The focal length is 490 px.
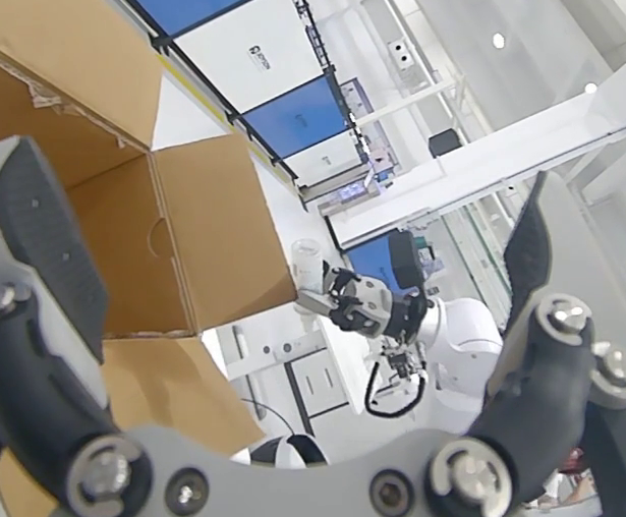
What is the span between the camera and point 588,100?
534.1cm

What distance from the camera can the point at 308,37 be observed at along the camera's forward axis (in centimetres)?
371.5

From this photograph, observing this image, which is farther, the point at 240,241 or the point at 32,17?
the point at 240,241

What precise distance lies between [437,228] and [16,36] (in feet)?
24.171

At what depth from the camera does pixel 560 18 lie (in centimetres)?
556.4

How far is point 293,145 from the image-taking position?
5.411 metres

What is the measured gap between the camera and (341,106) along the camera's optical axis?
4920 mm

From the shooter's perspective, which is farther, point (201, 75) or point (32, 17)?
point (201, 75)

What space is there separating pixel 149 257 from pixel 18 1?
11.67 inches

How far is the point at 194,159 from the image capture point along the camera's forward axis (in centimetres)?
58.0

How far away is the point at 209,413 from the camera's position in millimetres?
436

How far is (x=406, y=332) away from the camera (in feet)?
2.131

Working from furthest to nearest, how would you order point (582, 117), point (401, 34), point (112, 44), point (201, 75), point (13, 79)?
point (401, 34) → point (582, 117) → point (201, 75) → point (112, 44) → point (13, 79)

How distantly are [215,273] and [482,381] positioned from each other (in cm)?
36.3

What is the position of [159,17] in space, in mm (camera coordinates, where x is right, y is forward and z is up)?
(-1036, 2989, 1601)

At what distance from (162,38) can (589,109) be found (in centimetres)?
477.0

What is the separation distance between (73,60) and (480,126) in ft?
23.721

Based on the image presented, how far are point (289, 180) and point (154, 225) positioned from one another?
5.680m

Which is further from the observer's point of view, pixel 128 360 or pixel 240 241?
pixel 240 241

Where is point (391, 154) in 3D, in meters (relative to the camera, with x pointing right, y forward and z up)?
(1.130, 6.860, 1.468)

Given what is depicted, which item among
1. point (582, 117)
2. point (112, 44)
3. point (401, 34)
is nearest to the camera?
point (112, 44)

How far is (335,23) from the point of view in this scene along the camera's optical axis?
6.641 meters

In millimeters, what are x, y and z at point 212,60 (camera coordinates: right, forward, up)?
(-790, 3607, 1545)
